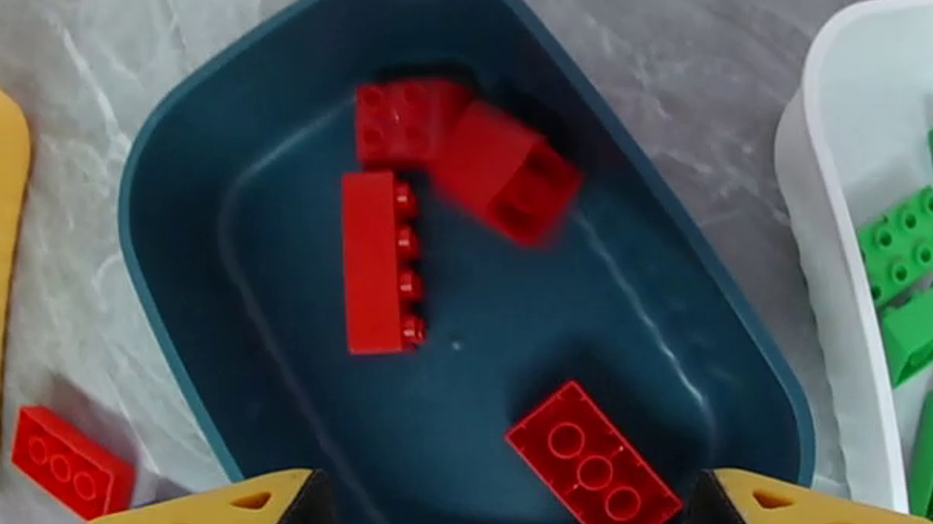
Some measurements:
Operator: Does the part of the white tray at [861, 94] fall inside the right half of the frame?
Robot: yes
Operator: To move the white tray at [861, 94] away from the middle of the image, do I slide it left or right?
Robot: right
